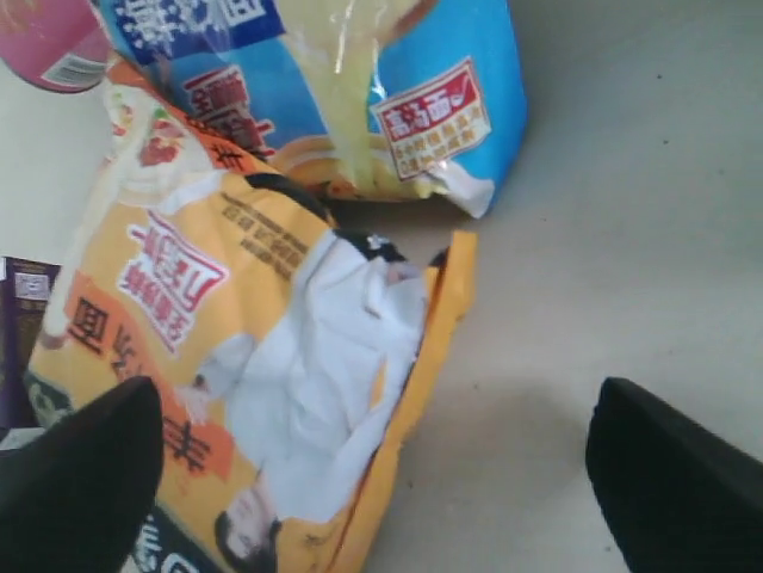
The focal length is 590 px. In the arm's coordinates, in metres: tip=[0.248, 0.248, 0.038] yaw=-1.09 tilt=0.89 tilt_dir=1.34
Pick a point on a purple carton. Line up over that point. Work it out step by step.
Purple carton: at (25, 279)
Going straight down, the gripper lands at: (384, 417)
Offset right in the picture: about -0.213 m
Offset up in the picture: about 0.047 m
Picture right, in the arm's axes = (cos(yaw), sin(yaw)) = (cos(-1.09), sin(-1.09)) = (0.462, -0.887)
Picture up, in the arm's axes = (-sin(yaw), cos(yaw)) = (0.887, 0.462)
Move = offset right * picture right + offset up * picture up = -0.213 * (0.462, -0.887) + 0.047 * (0.887, 0.462) = (-0.057, 0.211) m
Target = tip + move = (0.248, 0.248) + (-0.057, 0.211) = (0.191, 0.459) m
Length of the move = sqrt((-0.057)^2 + 0.211^2) = 0.219 m
Lined up before the move (within 0.02 m)? 0.219 >= 0.02, so no
